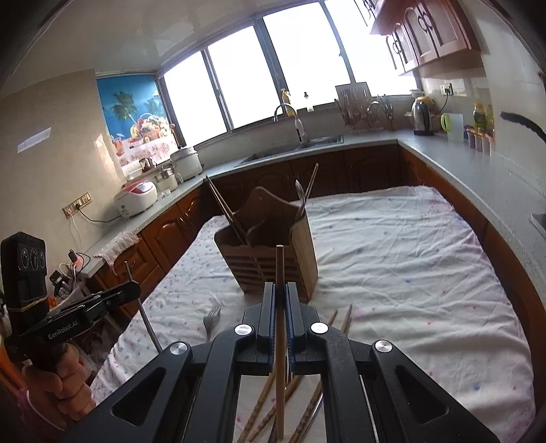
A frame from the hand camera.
Q1. The surface at x=314, y=120 is how far from the camera, in cm? Round it. Return JSON.
A1. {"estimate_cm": 162}

Q2. Any idea how far the surface at x=403, y=211 is from the surface at x=381, y=254, in cm? Round it. Return JSON.
A2. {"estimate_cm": 18}

Q3. Depth-wise, which is further back, the surface at x=381, y=254 or the surface at x=403, y=211? Return JSON.
A3. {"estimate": "surface at x=403, y=211"}

Q4. In this image, which is closer: the surface at x=445, y=332 or the surface at x=377, y=396? Return JSON.
A4. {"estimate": "surface at x=377, y=396"}

Q5. how far the surface at x=153, y=217 from the surface at x=377, y=396
Measure in cm. Round it. Return JSON.
A5. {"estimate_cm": 132}

Q6. Say the depth of the surface at x=153, y=217. Measure in cm. Round it. Return JSON.
A6. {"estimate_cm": 111}

Q7. The surface at x=404, y=370 is how far from the camera, in cm? Round it. Return JSON.
A7. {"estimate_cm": 5}

